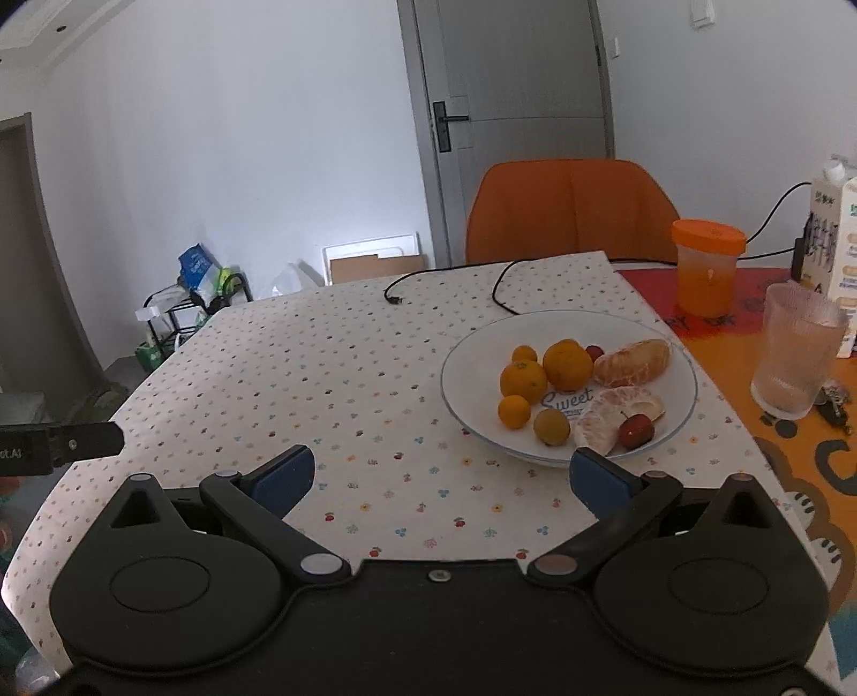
Query: With the camera looking straight north, which compass direction, east or west, leads from the smaller yellowish fruit near (513, 411) toward the orange-lidded cup near (709, 247)?
Result: east
Query: Moving from the orange-lidded cup near (709, 247) to the smaller yellowish fruit near (513, 411), does the horizontal pixel coordinate increase?
Result: no
